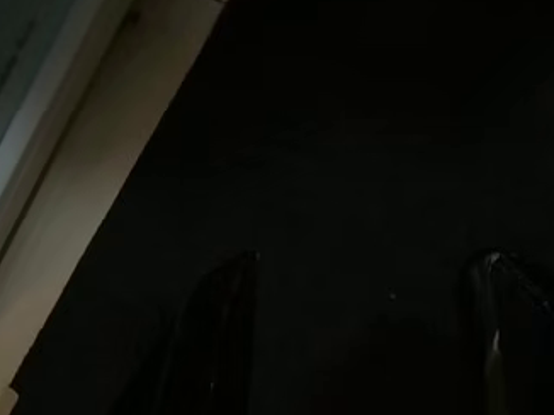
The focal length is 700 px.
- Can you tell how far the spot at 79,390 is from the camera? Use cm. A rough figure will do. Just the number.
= 67
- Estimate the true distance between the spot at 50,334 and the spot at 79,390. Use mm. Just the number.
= 60
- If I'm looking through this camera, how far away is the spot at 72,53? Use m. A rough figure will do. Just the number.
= 0.57
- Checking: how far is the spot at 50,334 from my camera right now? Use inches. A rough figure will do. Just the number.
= 26
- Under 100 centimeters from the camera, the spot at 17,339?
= Yes.
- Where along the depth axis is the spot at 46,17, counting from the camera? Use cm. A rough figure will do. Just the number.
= 54
